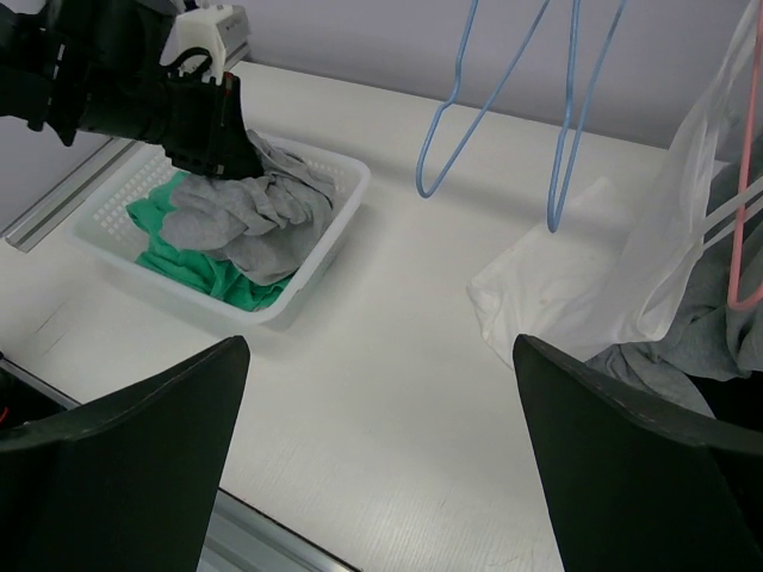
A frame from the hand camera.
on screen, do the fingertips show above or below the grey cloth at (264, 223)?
The fingertips appear below the grey cloth at (264, 223) in the image.
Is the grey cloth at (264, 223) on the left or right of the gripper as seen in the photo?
left
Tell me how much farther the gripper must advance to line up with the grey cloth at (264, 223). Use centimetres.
Estimated 29.4 cm.
